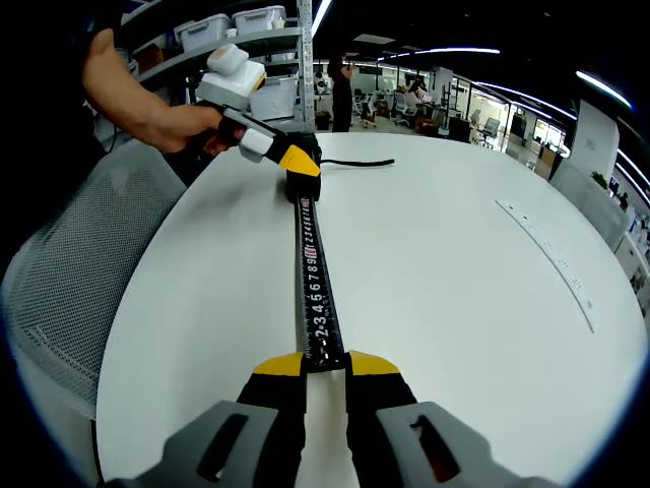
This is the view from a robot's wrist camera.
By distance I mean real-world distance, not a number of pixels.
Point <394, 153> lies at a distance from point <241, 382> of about 504 millimetres.
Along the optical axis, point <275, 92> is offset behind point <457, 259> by 741 millimetres.
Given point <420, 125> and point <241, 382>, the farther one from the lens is point <420, 125>.
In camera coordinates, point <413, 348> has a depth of 136 millimetres.
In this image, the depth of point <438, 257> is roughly 202 millimetres.
